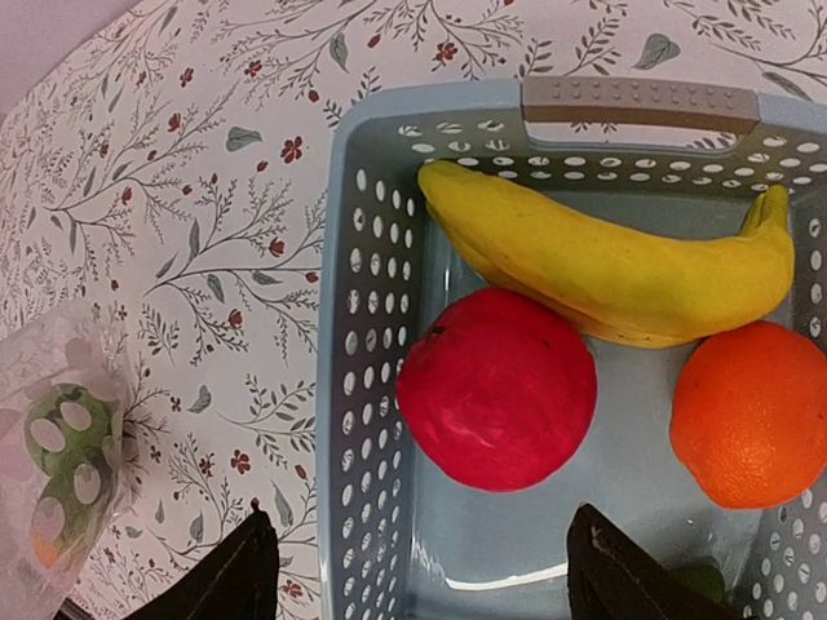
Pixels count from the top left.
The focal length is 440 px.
- Counting items across the picture from one side, which side, right or left, should you count from for the yellow banana at (633, 287) to be counted after the red fruit at (498, 384)?
[a] left
[b] right
- [a]
- After swapping the positions of the yellow banana at (633, 287) and the red fruit at (498, 384) in an editor, which side of the yellow banana at (633, 287) is the red fruit at (498, 384) on, left or right?
[a] left
[b] right
- [b]
- If you crop this photo from the top edge downward, is the red fruit at (498, 384) the last of the two to be cut away, compared with the yellow banana at (633, 287)?
[a] yes
[b] no
- [a]
- Scanning upward from the bottom edge of the image, which of the yellow banana at (633, 287) or the red fruit at (498, 384) do you hit last?
[a] the red fruit
[b] the yellow banana
- [b]
